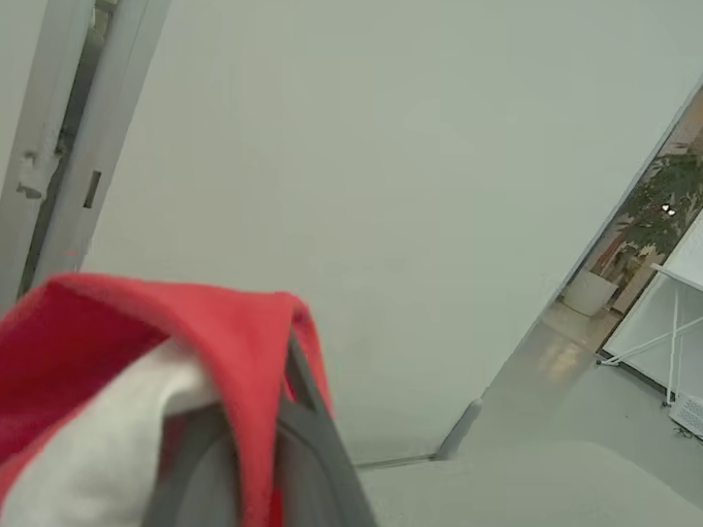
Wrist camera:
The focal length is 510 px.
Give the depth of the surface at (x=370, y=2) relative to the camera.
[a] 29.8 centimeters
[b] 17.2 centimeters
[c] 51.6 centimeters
[c] 51.6 centimeters

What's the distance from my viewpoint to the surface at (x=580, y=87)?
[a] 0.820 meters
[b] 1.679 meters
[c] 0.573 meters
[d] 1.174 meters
[a] 0.820 meters

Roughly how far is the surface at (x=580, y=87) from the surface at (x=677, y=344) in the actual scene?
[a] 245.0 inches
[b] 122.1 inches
[b] 122.1 inches

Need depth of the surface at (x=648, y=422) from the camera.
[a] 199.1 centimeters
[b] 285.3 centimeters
[b] 285.3 centimeters

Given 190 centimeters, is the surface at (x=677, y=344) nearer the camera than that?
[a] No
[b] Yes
[a] No

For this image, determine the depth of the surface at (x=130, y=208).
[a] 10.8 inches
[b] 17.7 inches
[b] 17.7 inches

